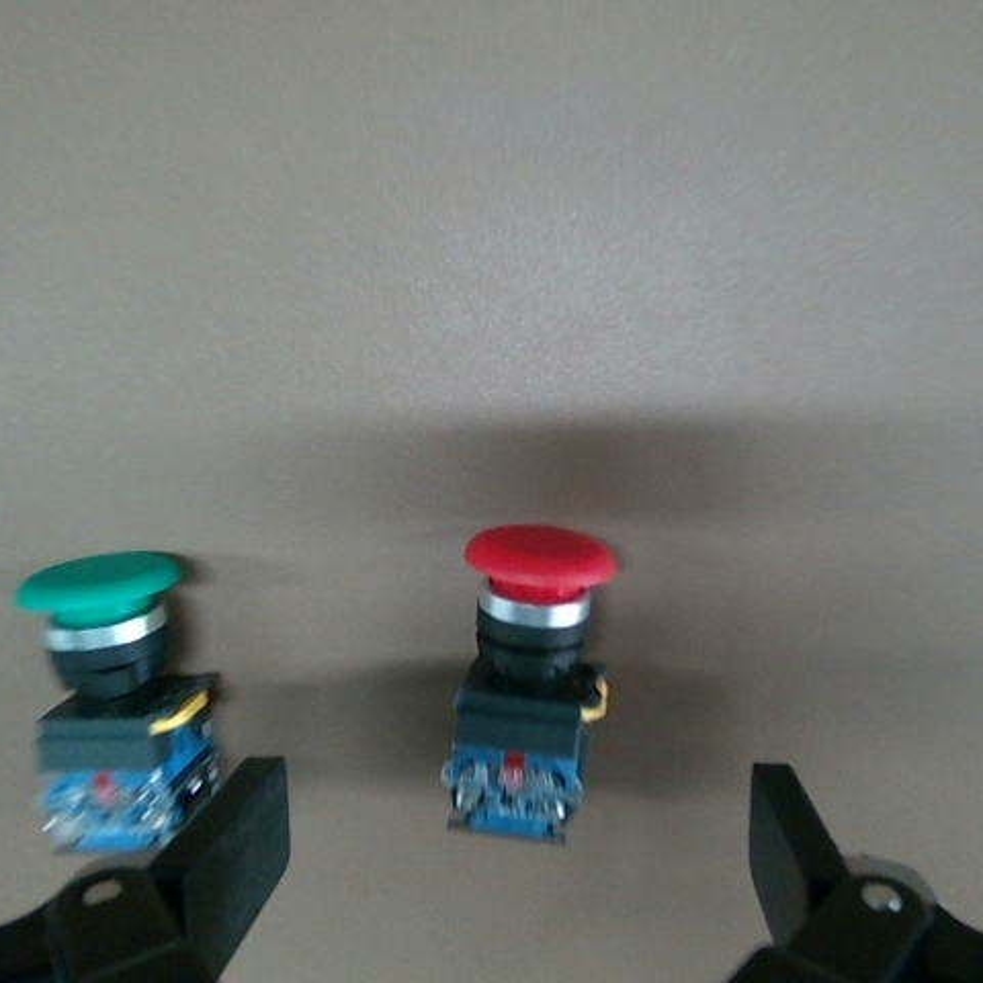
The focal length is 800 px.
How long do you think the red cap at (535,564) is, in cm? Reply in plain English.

Tip to tip, the red cap at (535,564) measures about 3.8 centimetres.

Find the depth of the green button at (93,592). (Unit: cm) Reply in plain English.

The range from the camera to the green button at (93,592) is 20.2 centimetres.

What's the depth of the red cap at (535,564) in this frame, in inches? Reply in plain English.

The red cap at (535,564) appears at a camera distance of 7.8 inches.

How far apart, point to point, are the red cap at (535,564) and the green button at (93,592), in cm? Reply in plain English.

The estimated distance from the green button at (93,592) to the red cap at (535,564) is 11.4 centimetres.

